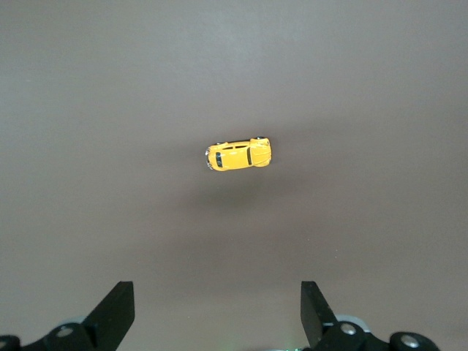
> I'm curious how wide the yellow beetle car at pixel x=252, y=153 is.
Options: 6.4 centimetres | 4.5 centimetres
4.5 centimetres
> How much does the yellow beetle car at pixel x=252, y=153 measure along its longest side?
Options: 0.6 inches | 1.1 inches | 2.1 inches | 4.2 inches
4.2 inches
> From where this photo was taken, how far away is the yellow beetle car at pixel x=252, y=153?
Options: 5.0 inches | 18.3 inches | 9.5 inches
18.3 inches
